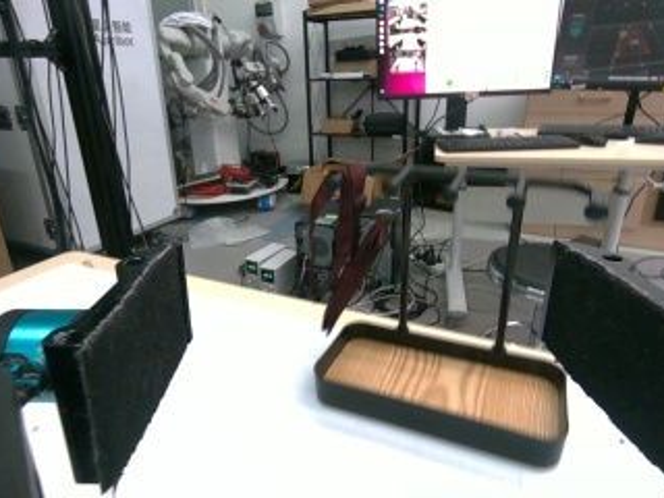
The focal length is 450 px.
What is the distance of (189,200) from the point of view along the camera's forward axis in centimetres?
287.1

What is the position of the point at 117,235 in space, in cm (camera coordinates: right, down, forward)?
(-70.2, -4.4, 144.6)

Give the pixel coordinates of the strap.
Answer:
(349,243)

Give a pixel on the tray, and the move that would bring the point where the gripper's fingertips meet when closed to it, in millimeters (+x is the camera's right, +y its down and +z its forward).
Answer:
(443, 389), offset (91, 115, 281)

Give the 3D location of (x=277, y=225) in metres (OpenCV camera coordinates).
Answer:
(-0.341, -0.147, 2.774)

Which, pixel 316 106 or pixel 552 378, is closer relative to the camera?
pixel 552 378

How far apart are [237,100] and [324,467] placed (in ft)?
10.013

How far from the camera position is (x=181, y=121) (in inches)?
124.06

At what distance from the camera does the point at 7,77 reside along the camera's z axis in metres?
1.871

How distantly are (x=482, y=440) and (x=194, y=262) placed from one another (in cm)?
214.9

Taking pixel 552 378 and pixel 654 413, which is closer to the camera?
pixel 654 413

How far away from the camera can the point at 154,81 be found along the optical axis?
2.402 meters

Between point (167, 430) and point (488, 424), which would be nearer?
point (488, 424)

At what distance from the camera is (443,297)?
1.894m

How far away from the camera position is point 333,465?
332 mm

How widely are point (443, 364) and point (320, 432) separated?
135 millimetres

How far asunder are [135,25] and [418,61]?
1.530 meters

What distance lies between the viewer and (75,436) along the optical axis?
63 millimetres

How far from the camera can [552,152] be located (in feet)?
4.574
